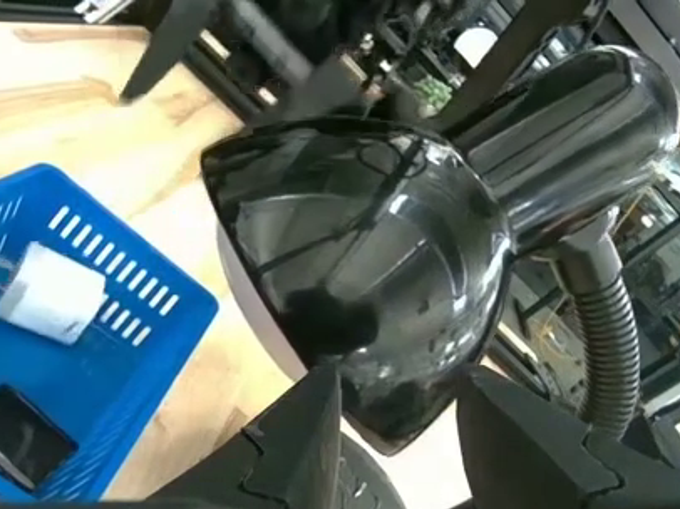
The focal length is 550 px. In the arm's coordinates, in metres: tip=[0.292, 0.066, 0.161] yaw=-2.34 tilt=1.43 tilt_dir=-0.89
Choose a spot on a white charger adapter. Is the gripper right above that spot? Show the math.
White charger adapter: at (47, 293)
Where the gripper would land: below the picture
Gap right in the picture ≈ -0.082 m
Gap up in the picture ≈ 0.136 m
Picture right, in the arm's axes = (cos(yaw), sin(yaw)) = (cos(-2.34), sin(-2.34)) = (-0.696, -0.718)
Picture up, in the arm's axes = (-sin(yaw), cos(yaw)) = (0.718, -0.696)
Move = gap right × picture right + gap up × picture up = -0.082 × (-0.696, -0.718) + 0.136 × (0.718, -0.696) = (0.155, -0.036) m
Target = tip + move = (0.292, 0.066) + (0.155, -0.036) = (0.447, 0.030) m
Length of the move = √(0.155² + (-0.036)²) = 0.159 m
Lined up (within 0.02 m)? 0.159 ≥ 0.02, so no
